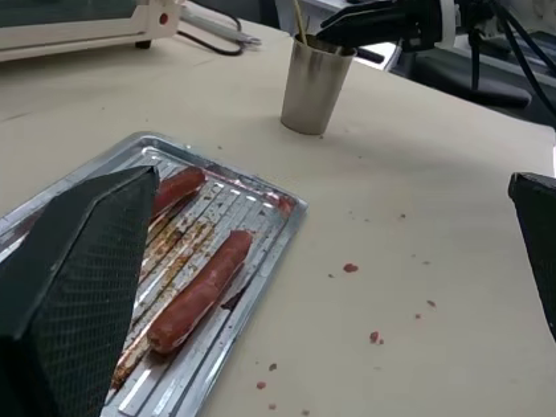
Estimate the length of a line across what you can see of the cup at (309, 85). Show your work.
Actual size ≈ 5.1 cm
Endpoints: (288, 78), (338, 95)
Size in the image = √((338 - 288)² + (95 - 78)²) = 53 px
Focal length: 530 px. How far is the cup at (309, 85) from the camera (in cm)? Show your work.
Distance = focal length · actual size / size in the image = 530 · 5.1 / 53 = 51.0 cm
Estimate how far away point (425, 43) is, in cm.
46.4
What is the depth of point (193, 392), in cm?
22.0
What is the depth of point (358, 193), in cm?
42.6
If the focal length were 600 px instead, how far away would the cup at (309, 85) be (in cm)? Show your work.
Distance = focal length · actual size / size in the image = 600 · 5.1 / 53 = 57.7 cm
